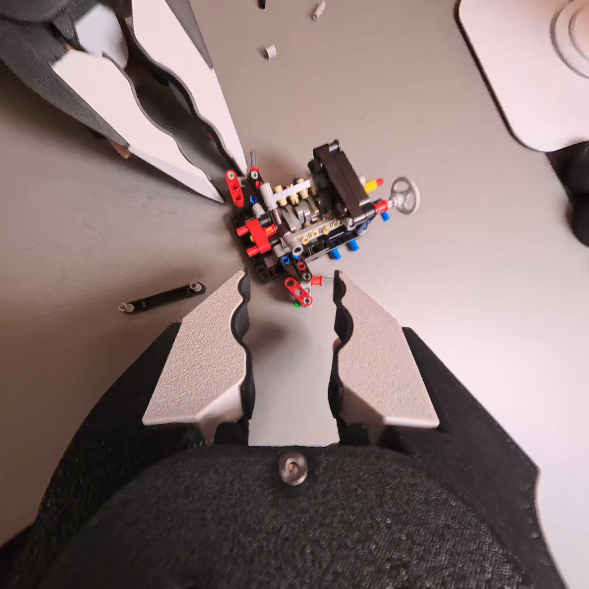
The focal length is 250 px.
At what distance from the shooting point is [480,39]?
22.0 centimetres

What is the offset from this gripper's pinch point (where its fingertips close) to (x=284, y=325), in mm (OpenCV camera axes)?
(-8, 38, 32)

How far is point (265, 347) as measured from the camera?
0.182m

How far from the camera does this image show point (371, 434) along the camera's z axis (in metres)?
0.066

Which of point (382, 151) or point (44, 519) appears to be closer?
point (44, 519)

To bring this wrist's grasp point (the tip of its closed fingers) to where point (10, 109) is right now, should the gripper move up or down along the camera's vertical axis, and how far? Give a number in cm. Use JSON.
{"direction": "up", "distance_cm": 13.2}

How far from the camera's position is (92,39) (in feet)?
0.459

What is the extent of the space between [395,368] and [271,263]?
12.3cm

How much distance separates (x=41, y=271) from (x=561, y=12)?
1.603 ft

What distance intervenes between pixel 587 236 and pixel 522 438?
166mm

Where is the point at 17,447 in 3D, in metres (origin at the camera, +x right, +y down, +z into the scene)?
(-0.185, 0.102, 0.165)

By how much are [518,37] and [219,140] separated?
288mm

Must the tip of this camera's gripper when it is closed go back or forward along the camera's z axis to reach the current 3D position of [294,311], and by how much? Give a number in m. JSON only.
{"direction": "forward", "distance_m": 0.034}

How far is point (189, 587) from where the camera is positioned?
3.7cm

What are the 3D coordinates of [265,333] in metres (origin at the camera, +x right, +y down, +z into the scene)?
(-0.022, 0.029, 0.183)

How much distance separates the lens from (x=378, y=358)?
79mm

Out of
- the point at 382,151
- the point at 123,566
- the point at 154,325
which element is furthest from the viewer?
the point at 382,151

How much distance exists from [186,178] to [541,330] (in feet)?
0.942

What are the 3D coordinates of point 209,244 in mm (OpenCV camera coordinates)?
(-66, -39, 190)

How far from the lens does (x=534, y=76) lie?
218mm

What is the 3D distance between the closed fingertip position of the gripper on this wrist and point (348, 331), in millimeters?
68

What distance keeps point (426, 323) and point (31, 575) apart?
0.685 feet

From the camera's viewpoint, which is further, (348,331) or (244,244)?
(244,244)

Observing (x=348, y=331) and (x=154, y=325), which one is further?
(x=154, y=325)

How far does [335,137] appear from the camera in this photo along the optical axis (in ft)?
0.677

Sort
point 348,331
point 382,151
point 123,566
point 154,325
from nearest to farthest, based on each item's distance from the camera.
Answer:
point 123,566 < point 348,331 < point 154,325 < point 382,151

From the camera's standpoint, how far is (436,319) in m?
0.190
